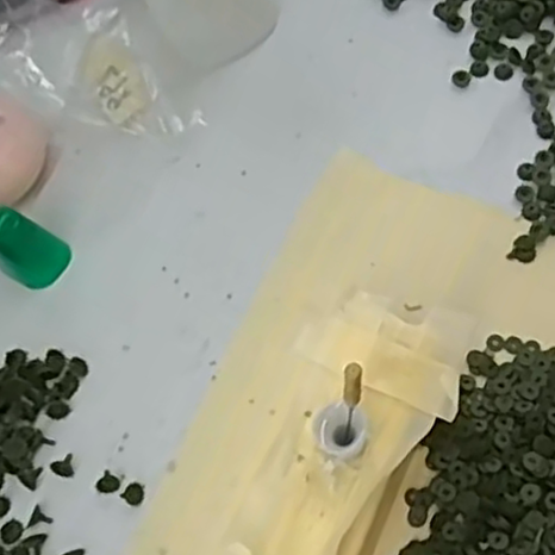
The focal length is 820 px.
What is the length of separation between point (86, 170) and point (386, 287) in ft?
0.386

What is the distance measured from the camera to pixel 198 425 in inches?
10.89

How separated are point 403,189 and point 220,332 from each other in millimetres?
82

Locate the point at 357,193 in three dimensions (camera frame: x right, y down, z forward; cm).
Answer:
(3.0, -3.0, 29.8)

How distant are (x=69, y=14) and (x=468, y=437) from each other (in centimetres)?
22.2

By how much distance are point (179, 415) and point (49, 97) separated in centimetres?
12.6

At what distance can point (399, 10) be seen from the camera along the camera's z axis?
32.9 centimetres

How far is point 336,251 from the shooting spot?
0.956 feet

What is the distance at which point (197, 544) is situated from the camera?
261mm

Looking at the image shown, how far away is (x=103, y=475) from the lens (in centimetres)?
27.3

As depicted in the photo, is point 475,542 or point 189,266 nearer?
point 475,542

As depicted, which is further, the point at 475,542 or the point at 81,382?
the point at 81,382

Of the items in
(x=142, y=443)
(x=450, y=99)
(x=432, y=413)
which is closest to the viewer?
(x=432, y=413)

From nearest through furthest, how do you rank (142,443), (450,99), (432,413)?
(432,413)
(142,443)
(450,99)

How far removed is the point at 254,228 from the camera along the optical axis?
301 millimetres

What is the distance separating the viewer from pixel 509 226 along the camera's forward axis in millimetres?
281

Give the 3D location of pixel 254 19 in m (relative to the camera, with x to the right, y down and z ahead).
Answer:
(-0.007, -0.098, 0.322)

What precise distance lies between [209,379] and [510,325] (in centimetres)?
10.2

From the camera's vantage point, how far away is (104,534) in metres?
0.267

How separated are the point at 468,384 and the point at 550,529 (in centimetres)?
5.2

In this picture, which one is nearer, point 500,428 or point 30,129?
point 500,428

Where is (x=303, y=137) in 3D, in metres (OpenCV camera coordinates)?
(0.011, -0.052, 0.313)

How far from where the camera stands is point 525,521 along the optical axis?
24.0cm
